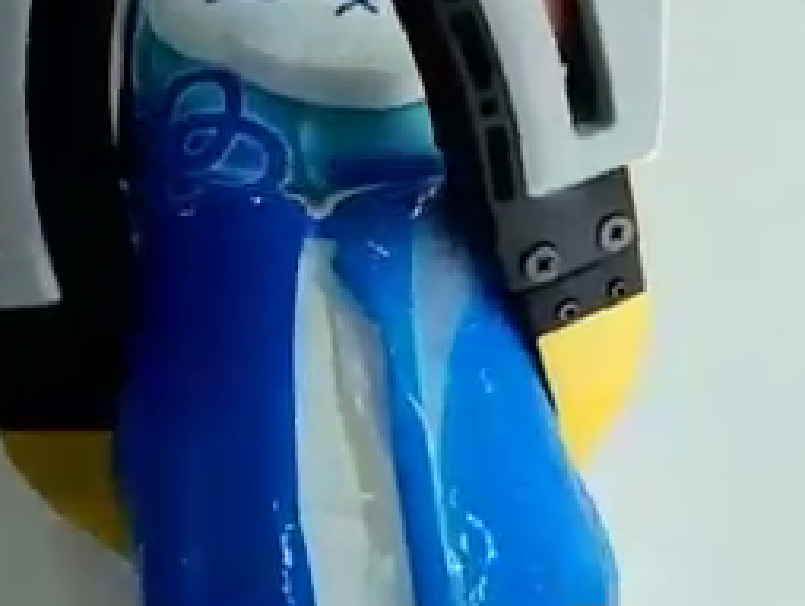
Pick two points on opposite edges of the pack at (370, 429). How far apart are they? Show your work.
Real size ≈ 6.3 cm
Endpoints: (119, 460), (554, 408)
Size in pixels = √((554 - 119)² + (460 - 408)²) = 438 px
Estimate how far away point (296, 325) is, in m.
0.088
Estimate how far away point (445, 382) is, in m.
0.090
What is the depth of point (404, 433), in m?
0.085
